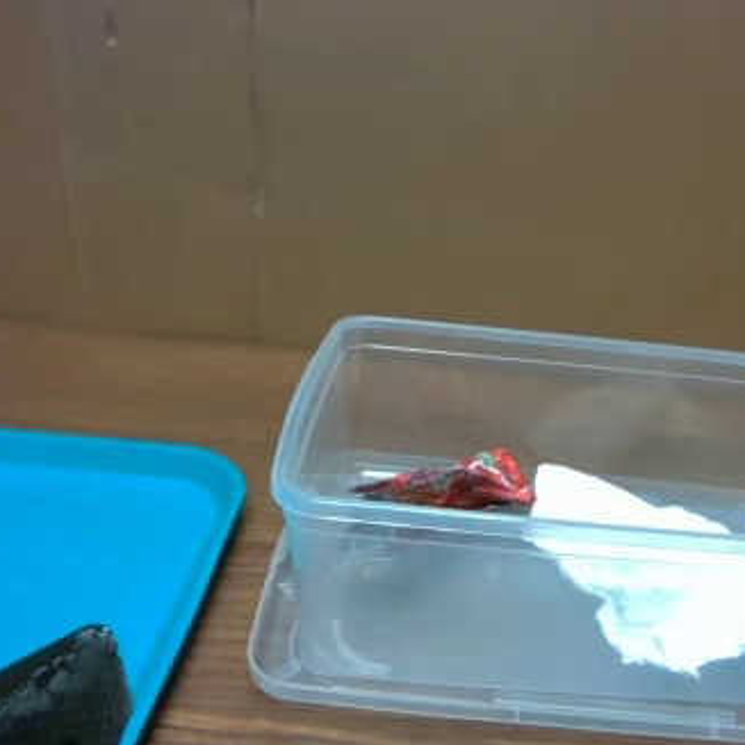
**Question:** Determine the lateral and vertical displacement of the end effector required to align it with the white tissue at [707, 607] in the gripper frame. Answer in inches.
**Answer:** Right by 3.7 inches, then down by 5.1 inches

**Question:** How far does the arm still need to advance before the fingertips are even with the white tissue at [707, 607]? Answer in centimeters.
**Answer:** Around 17.1 centimeters

